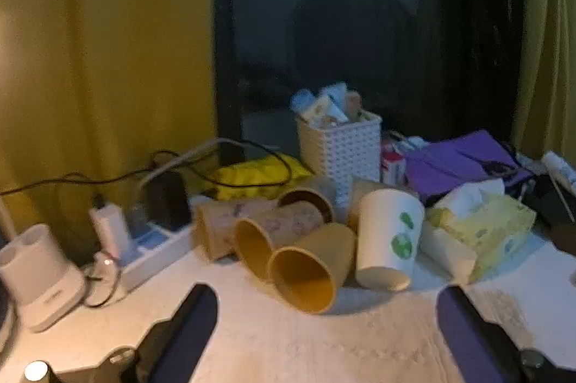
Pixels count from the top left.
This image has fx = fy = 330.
[INFO] the white paper cup at pixel <392, 216> span across: 5.8 centimeters
[INFO] longest extent of the white paper cup at pixel <392, 216>: 10.0 centimeters
